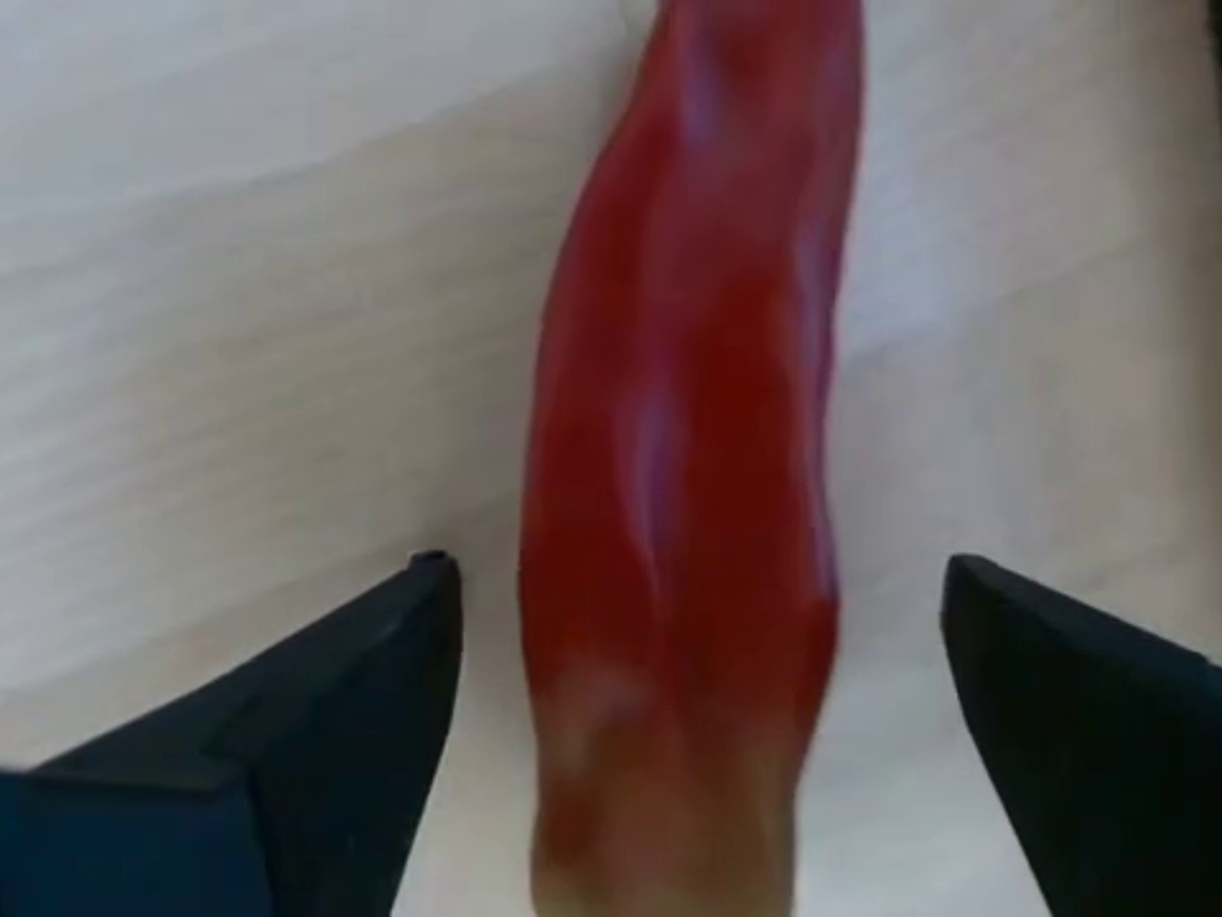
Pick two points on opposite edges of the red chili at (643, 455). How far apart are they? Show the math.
Actual size ≈ 3.2 cm
Edge pixels: (529, 450), (824, 464)
Apparent size = √((824 − 529)² + (464 − 450)²) = 295 px
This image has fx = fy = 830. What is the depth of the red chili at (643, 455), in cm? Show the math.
Depth = focal length × actual size / apparent size = 830 × 3.2 / 295 = 9.0 cm
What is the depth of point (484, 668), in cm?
11.1
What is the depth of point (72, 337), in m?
0.09
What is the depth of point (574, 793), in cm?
9.4
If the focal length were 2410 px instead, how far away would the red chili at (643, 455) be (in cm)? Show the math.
Depth = focal length × actual size / apparent size = 2410 × 3.2 / 295 = 26.1 cm
